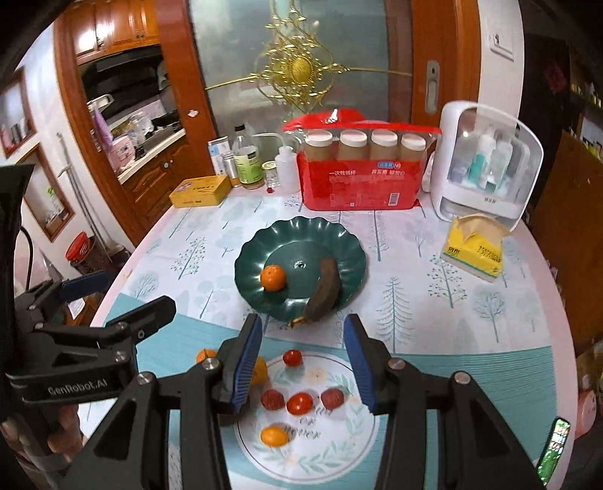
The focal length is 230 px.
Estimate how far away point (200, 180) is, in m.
0.66
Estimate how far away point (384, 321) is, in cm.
35.1
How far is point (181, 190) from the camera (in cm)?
63.2
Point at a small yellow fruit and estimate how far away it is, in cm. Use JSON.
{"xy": [273, 436], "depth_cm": 22.7}
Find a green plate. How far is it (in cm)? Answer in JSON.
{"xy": [296, 244], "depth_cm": 47.8}
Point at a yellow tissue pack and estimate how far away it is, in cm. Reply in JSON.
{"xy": [474, 244], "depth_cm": 35.8}
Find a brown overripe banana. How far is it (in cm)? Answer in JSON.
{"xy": [321, 302], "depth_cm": 33.0}
